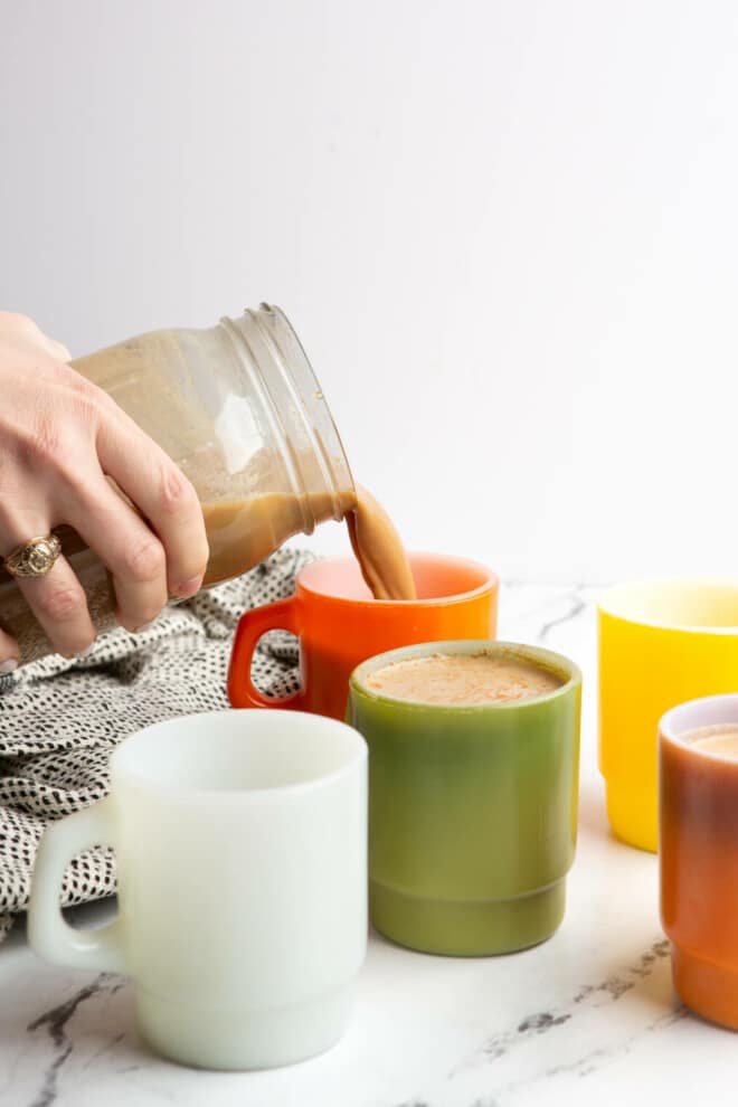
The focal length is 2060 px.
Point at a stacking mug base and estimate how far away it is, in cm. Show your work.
Location: (242, 1032)
Edges: (141, 1032), (344, 1028)
Span in pixels = √((344 − 141)² + (1032 − 1028)²) = 203 px
Real span ≈ 6.2 cm
Distance = focal length × real span / span in pixels = 2060 × 6.2 / 203 = 62.9 cm
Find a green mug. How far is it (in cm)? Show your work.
Location: (470, 809)
Edges: (465, 954), (474, 641)
Span in pixels = √((474 − 465)² + (954 − 641)²) = 313 px
Real span ≈ 10.4 cm
Distance = focal length × real span / span in pixels = 2060 × 10.4 / 313 = 68.4 cm
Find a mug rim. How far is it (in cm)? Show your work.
Location: (237, 793)
Edges: (110, 766), (367, 748)
Span in pixels = √((367 − 110)² + (766 − 748)²) = 258 px
Real span ≈ 7.9 cm
Distance = focal length × real span / span in pixels = 2060 × 7.9 / 258 = 63.1 cm
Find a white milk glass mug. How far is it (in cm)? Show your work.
Location: (226, 885)
Edges: (213, 1066), (236, 713)
Span in pixels = √((236 − 213)² + (1066 − 713)²) = 354 px
Real span ≈ 10.7 cm
Distance = focal length × real span / span in pixels = 2060 × 10.7 / 354 = 62.3 cm
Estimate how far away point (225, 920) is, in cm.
61.4
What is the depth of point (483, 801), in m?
0.67
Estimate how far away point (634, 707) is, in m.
0.76
